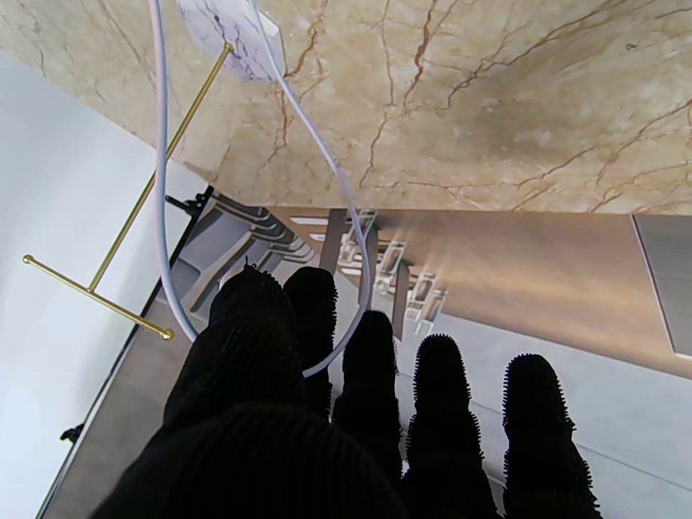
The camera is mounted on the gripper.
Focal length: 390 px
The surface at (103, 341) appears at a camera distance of 145.8 cm.
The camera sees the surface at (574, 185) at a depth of 35.7 cm.
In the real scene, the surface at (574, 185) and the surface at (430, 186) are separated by 16.1 cm, point to point.
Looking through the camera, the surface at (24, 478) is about 136.5 cm away.
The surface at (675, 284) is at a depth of 34.5 cm.
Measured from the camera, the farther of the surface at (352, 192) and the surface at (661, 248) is the surface at (352, 192).
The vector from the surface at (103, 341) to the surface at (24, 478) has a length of 52.1 cm.
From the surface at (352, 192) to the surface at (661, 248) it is 37.9 cm.
